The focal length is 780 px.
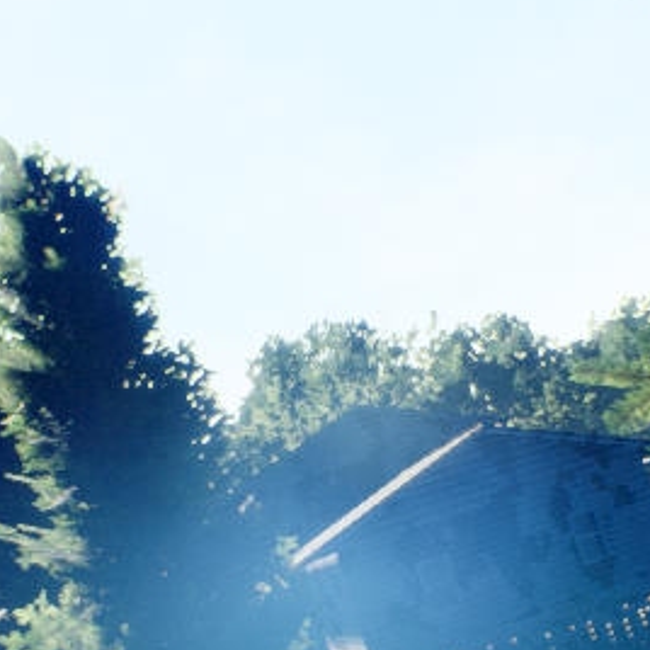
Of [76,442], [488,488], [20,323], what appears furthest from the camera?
[488,488]

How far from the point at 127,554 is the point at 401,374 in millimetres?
46737

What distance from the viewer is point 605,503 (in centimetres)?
2269

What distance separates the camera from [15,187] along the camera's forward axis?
19.5m

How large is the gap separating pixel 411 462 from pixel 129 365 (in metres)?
16.1

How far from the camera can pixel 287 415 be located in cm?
6640

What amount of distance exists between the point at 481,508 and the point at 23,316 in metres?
13.3

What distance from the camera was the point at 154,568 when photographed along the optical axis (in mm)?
17952

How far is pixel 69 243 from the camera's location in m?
19.0

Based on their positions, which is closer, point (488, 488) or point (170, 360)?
point (170, 360)

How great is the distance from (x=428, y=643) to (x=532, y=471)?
19.8ft

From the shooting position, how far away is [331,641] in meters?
23.4

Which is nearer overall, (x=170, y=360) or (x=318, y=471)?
(x=170, y=360)

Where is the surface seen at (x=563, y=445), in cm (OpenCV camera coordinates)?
(724, 376, 2311)

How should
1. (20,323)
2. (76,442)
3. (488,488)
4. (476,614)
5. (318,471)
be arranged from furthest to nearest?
(318,471)
(488,488)
(476,614)
(20,323)
(76,442)

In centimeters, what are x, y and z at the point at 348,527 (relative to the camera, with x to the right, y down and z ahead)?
(61, 551, 2014)

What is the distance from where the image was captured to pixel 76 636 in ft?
53.6

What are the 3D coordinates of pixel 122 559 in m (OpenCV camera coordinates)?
(-4.55, 5.31, 16.78)

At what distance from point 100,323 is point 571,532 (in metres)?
14.4

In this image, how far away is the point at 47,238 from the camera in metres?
19.3

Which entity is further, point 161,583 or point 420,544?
point 420,544

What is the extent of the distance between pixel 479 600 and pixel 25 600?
26954mm

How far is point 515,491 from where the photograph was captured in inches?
874
